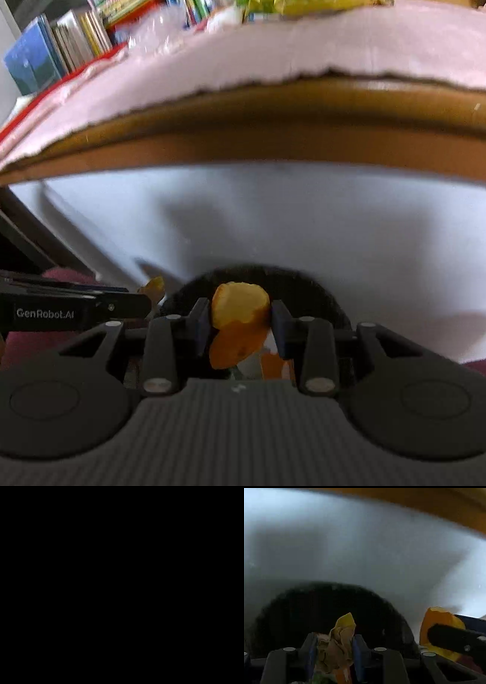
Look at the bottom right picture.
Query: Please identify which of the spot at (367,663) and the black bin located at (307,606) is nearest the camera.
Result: The spot at (367,663), it seems.
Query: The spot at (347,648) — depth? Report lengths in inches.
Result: It's 6.1 inches away.
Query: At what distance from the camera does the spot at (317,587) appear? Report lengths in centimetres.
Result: Its depth is about 34.4 centimetres.
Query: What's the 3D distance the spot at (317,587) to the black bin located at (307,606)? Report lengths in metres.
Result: Estimated: 0.037 metres.
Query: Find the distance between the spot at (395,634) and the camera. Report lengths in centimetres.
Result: It's about 37.3 centimetres away.
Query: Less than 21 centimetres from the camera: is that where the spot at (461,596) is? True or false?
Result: False.
